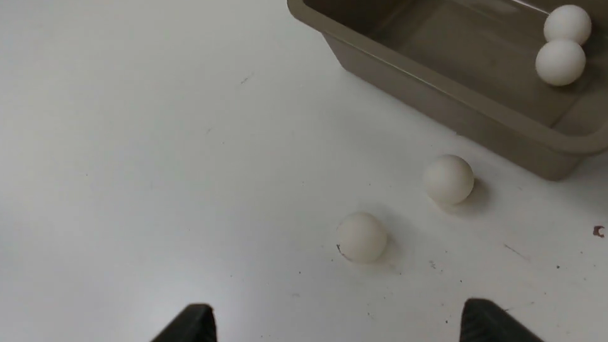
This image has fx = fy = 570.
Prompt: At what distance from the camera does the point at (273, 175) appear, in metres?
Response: Roughly 0.536 metres.

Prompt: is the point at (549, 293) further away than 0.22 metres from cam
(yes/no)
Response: yes

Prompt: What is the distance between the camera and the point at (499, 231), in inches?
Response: The point at (499, 231) sits about 18.0 inches away.

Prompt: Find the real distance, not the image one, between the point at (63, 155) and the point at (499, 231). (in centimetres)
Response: They're about 44.3 centimetres apart.

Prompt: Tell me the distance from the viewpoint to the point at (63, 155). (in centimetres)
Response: Roughly 61.0 centimetres from the viewpoint.

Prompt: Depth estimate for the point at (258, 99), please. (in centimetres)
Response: About 59.6 centimetres from the camera.

